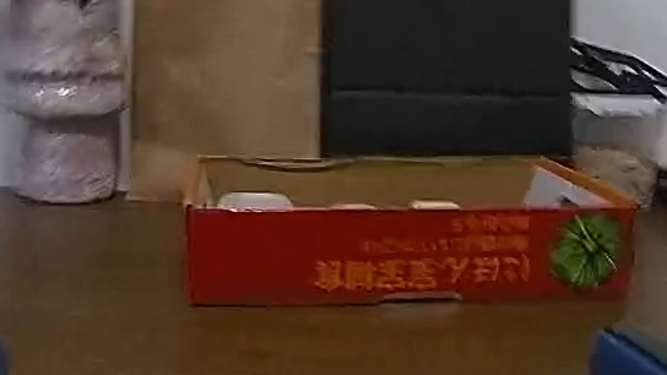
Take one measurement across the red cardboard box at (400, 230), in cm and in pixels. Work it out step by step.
Actual size ≈ 31.7 cm
Edges: (187, 231), (632, 230)
Size in pixels = √((632 − 187)² + (231 − 230)²) = 445 px
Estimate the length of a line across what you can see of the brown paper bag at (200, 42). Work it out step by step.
Actual size ≈ 20.7 cm
Edges: (132, 41), (320, 44)
Size in pixels = √((320 − 132)² + (44 − 41)²) = 188 px
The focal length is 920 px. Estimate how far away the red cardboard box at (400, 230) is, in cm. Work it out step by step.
Distance = focal length × actual size / size in pixels = 920 × 31.7 / 445 = 65.5 cm
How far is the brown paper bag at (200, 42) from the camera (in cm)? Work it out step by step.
Distance = focal length × actual size / size in pixels = 920 × 20.7 / 188 = 101.3 cm
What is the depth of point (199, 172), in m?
0.755
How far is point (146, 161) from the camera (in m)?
0.982
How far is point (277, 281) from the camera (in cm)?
61.5
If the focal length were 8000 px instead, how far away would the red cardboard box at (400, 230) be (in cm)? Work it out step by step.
Distance = focal length × actual size / size in pixels = 8000 × 31.7 / 445 = 569.9 cm
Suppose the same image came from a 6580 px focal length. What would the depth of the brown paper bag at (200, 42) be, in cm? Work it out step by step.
Distance = focal length × actual size / size in pixels = 6580 × 20.7 / 188 = 724.5 cm
